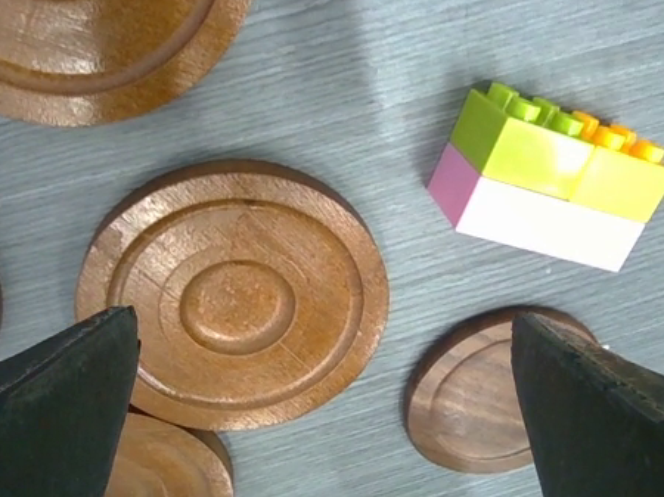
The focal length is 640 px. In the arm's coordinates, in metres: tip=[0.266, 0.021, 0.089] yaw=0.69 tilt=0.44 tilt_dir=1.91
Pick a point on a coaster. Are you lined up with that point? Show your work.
Coaster: pixel (235, 251)
Spot straight below the gripper: (293, 207)
Offset right in the picture ≈ -0.020 m
Offset up in the picture ≈ -0.016 m
Picture right, in the arm's axes = (cos(yaw), sin(yaw)) = (cos(0.69), sin(0.69)) = (0.771, 0.637)
Picture up, in the arm's axes = (-sin(yaw), cos(yaw)) = (-0.637, 0.771)
Move = offset right * picture right + offset up * picture up = -0.020 * (0.771, 0.637) + (-0.016) * (-0.637, 0.771) = (-0.005, -0.025) m
Goal = tip + move = (0.266, 0.021) + (-0.005, -0.025) = (0.261, -0.004) m
Distance to move = sqrt((-0.005)^2 + (-0.025)^2) = 0.025 m
Lined up (within 0.02 m)? 0.025 >= 0.02, so no
